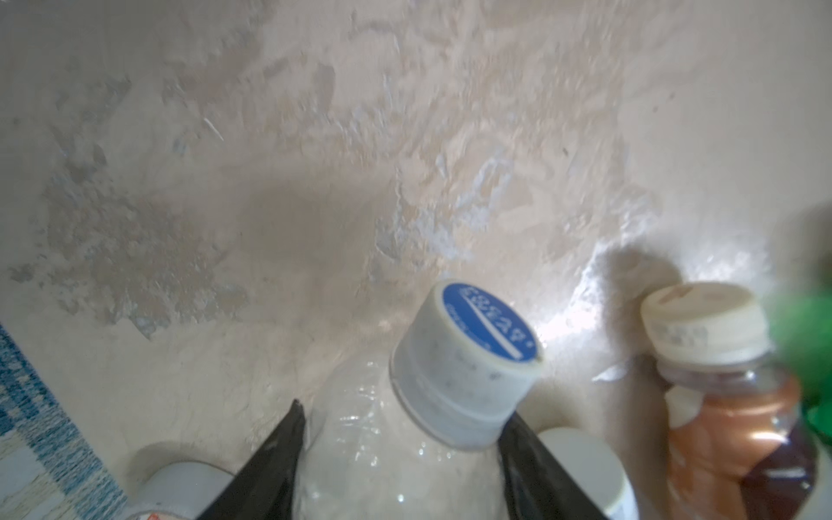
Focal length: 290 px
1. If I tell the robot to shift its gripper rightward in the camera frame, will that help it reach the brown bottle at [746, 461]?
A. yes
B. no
A
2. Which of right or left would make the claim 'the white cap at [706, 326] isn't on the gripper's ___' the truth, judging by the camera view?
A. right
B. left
B
